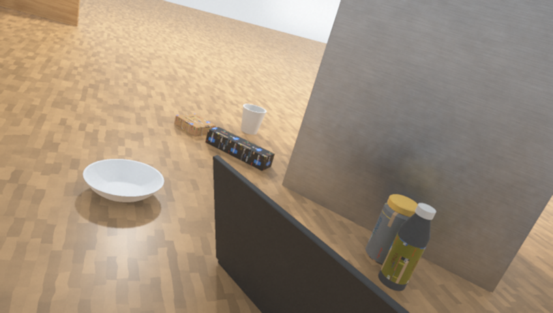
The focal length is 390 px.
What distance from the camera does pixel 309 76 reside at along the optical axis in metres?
2.504

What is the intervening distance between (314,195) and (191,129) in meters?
0.395

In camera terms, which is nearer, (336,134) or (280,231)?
(280,231)

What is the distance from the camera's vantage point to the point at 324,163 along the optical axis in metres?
0.868

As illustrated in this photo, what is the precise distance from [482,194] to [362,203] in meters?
0.231

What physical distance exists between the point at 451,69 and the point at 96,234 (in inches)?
26.11

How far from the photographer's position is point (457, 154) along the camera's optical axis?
73.4cm

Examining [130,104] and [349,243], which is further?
[130,104]

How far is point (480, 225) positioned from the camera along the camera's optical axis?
740 mm

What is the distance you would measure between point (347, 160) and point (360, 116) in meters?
0.100

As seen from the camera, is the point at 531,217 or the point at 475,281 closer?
the point at 531,217

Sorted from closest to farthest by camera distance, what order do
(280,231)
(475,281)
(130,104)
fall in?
(280,231) < (475,281) < (130,104)

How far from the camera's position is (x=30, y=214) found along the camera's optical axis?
59.6 cm

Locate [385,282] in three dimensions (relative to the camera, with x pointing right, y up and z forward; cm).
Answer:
(18.9, -21.8, 68.1)

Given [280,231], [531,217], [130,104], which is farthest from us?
[130,104]

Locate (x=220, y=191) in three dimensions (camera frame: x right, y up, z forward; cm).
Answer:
(-7.5, -4.7, 52.5)

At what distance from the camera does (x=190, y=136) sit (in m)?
1.052

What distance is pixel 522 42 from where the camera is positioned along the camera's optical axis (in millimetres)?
651

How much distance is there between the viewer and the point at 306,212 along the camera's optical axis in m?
0.843

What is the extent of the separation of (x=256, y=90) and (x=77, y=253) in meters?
1.283

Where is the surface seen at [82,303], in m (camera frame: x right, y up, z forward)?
(-0.237, -0.179, 0.477)

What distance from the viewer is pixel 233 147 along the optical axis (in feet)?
3.289

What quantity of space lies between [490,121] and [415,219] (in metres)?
0.230
